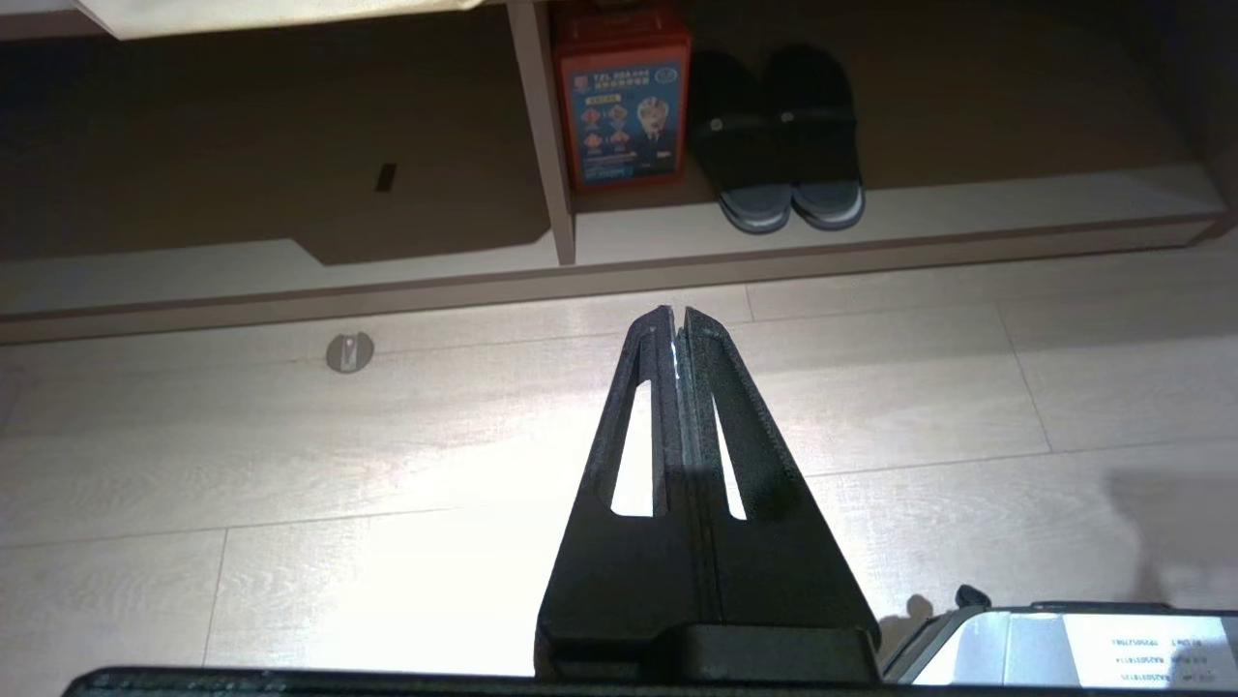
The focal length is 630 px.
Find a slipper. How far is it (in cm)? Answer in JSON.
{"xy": [732, 143], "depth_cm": 75.6}
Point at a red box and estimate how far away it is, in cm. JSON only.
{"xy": [621, 40], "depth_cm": 61.8}
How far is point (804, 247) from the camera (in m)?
0.742
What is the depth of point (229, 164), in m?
0.805
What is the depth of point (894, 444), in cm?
71.7
